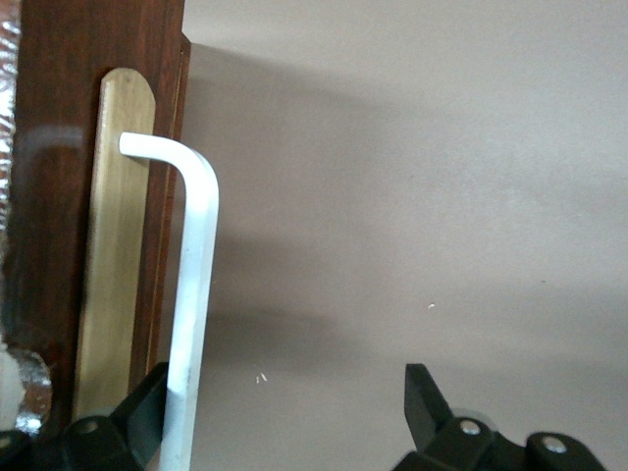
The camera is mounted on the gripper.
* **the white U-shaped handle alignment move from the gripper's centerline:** 27 millimetres left, 86 millimetres up
